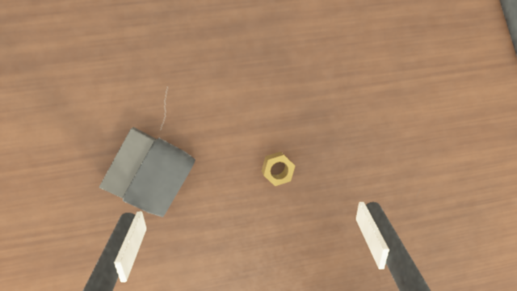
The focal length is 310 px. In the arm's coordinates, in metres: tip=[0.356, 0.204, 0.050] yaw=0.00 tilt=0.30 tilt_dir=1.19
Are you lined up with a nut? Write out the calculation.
Nut: at (281, 176)
Where the gripper would land: (246, 198)
Offset right in the picture ~ 0.015 m
Offset up in the picture ~ 0.010 m
Picture right, in the arm's axes = (cos(yaw), sin(yaw)) = (cos(0.00), sin(0.00)) = (1.000, 0.000)
Picture up, in the arm's axes = (-sin(yaw), cos(yaw)) = (0.000, 1.000)
Move = offset right * picture right + offset up * picture up = 0.015 * (1.000, 0.000) + 0.010 * (0.000, 1.000) = (0.015, 0.010) m
Target = tip + move = (0.356, 0.204) + (0.015, 0.010) = (0.371, 0.214) m
Length of the move = sqrt(0.015**2 + 0.010**2) = 0.018 m
Lined up (within 0.02 m)? 0.018 < 0.02, so yes
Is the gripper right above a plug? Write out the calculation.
Plug: at (147, 172)
Where the gripper would land: (246, 198)
Offset right in the picture ~ -0.042 m
Offset up in the picture ~ 0.019 m
Picture right, in the arm's axes = (cos(yaw), sin(yaw)) = (cos(0.00), sin(0.00)) = (1.000, 0.000)
Picture up, in the arm's axes = (-sin(yaw), cos(yaw)) = (0.000, 1.000)
Move = offset right * picture right + offset up * picture up = -0.042 * (1.000, 0.000) + 0.019 * (0.000, 1.000) = (-0.042, 0.019) m
Target = tip + move = (0.356, 0.204) + (-0.042, 0.019) = (0.314, 0.223) m
Length of the move = sqrt((-0.042)**2 + 0.019**2) = 0.046 m
Lined up (within 0.02 m)? 0.046 >= 0.02, so no
